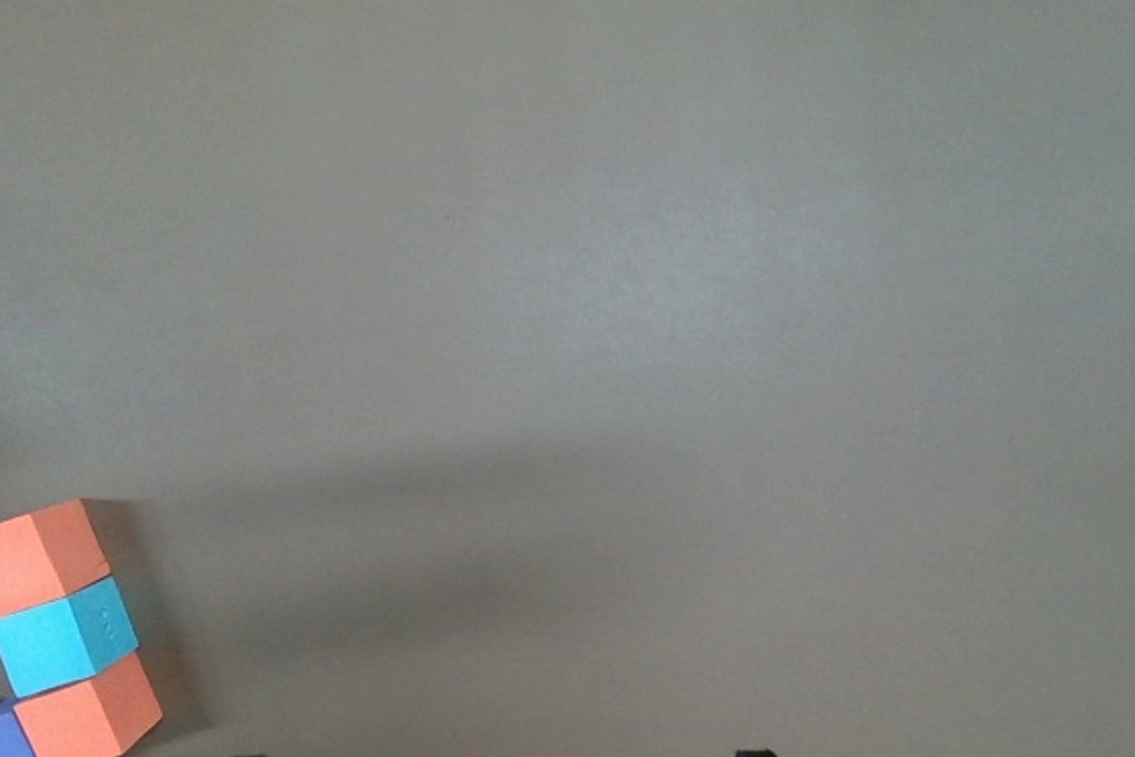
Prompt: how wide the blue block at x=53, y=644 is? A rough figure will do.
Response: In reality, the blue block at x=53, y=644 is 6cm wide.

